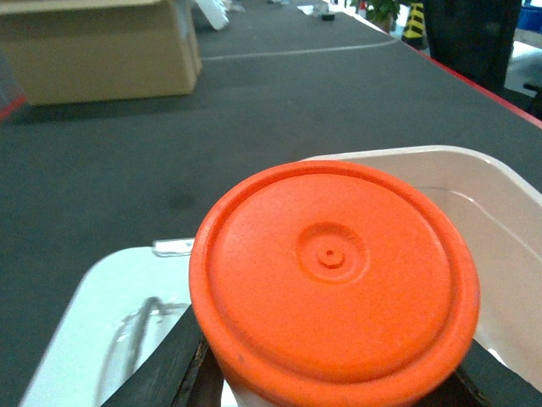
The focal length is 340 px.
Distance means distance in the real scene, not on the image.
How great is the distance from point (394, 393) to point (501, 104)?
0.96 metres

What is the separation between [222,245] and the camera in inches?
2.54

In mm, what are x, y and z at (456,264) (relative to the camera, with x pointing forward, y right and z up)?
(62, 32, -10)

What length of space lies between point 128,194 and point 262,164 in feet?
0.81

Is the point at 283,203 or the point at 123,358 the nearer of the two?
the point at 283,203

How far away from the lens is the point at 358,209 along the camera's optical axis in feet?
0.22

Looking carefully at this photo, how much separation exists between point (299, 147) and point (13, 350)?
1.810ft

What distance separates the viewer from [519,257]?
12.01 inches

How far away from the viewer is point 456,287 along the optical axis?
6.1 centimetres

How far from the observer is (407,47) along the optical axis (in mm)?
1219

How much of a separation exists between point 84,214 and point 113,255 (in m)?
0.15

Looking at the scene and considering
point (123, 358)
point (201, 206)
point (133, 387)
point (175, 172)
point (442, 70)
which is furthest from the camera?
point (442, 70)

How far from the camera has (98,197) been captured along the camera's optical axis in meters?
0.60

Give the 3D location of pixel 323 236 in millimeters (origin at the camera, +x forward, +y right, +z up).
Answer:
(65, 8, -5)

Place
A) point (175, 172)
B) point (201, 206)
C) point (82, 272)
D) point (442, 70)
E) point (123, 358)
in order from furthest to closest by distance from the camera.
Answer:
point (442, 70) → point (175, 172) → point (201, 206) → point (82, 272) → point (123, 358)

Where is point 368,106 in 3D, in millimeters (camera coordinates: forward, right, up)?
(852, 224, 262)

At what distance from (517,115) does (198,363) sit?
36.45 inches

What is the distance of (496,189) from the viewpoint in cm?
33.0

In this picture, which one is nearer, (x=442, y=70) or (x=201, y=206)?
(x=201, y=206)

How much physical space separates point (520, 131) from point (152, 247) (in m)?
0.75

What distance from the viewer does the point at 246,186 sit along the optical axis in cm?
7.1

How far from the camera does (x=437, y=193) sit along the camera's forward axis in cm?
38.1

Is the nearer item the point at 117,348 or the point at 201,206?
the point at 117,348
